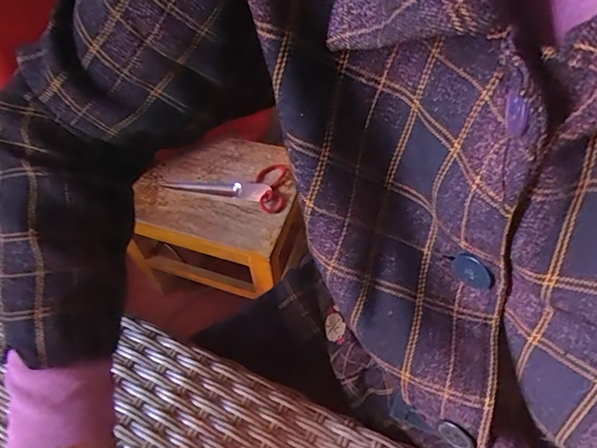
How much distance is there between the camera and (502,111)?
166 mm

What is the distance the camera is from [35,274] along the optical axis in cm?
26.9

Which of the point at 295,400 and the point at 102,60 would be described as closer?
the point at 102,60

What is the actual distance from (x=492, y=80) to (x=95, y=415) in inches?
10.85

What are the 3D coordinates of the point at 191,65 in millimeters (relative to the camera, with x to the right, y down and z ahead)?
(-61, -90, 254)

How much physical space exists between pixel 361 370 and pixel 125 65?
280mm

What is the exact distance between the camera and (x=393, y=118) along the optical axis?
0.218 m

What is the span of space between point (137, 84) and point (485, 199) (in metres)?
0.197

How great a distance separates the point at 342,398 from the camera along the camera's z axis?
1.386 ft

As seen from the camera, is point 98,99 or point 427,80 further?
point 98,99

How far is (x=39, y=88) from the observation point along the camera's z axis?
26.0cm

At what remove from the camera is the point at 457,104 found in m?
0.187

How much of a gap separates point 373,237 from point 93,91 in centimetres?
18.0

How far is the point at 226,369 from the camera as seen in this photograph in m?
0.392

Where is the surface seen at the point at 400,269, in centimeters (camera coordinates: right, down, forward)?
(5.1, 2.3, 23.2)

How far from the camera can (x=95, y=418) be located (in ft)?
0.880

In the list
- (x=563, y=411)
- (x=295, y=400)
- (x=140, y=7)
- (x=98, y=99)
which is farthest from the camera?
(x=295, y=400)

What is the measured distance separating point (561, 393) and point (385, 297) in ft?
0.280

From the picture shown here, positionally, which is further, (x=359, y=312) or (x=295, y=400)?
(x=295, y=400)

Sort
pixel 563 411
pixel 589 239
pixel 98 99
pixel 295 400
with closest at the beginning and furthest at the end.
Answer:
pixel 589 239, pixel 563 411, pixel 98 99, pixel 295 400

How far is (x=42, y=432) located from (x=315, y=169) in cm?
21.8

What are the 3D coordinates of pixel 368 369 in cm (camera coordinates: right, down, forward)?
(5.5, 11.6, 36.5)

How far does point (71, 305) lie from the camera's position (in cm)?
27.3
